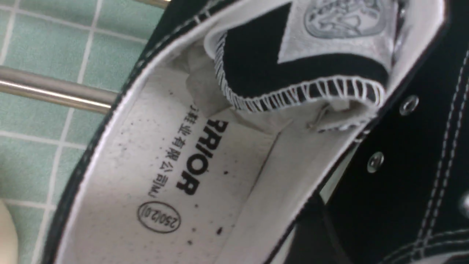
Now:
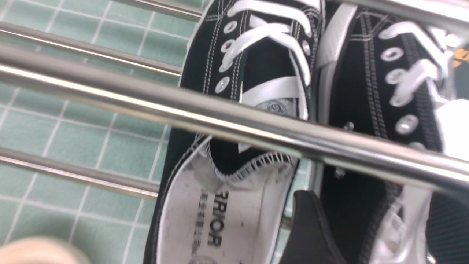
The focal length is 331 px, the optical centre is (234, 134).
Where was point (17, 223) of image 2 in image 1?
out of view
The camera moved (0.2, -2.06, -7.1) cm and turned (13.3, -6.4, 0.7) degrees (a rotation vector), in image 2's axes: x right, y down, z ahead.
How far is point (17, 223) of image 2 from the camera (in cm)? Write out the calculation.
Match in image 1: out of view, so can't triangulate
Depth by eye ~ 27.0 cm
